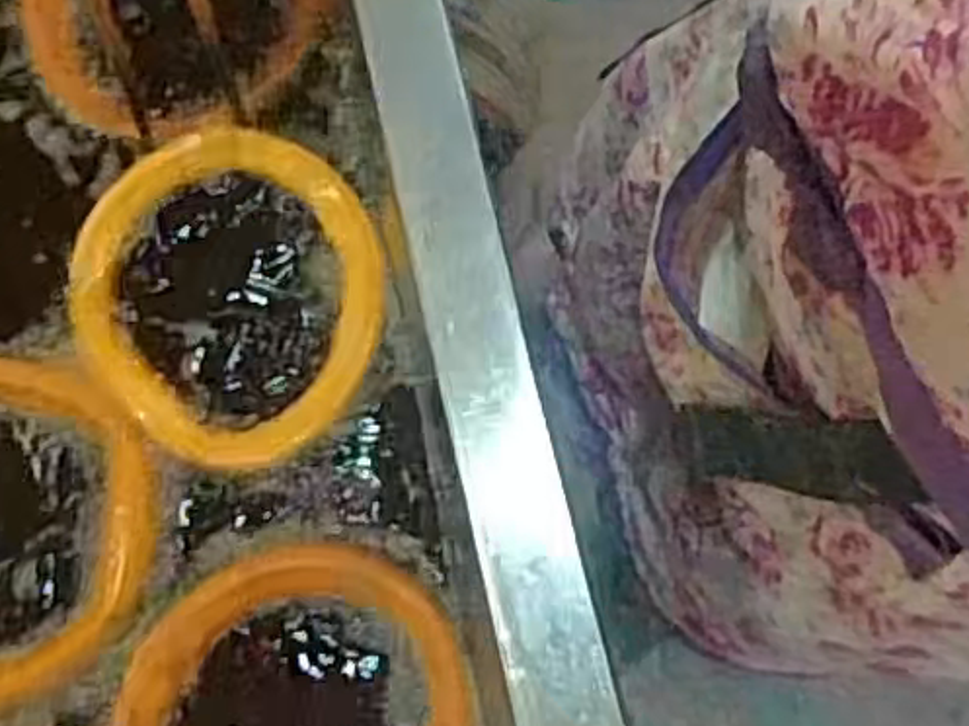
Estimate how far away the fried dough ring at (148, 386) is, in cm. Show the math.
Edge pixels: (226, 122), (226, 474)
Actual span ~ 17.8 cm
Span in pixels = 474 - 122 = 352 px
Focal length ~ 1170 px
Distance = focal length * actual span / span in pixels = 1170 * 17.8 / 352 = 59.2 cm
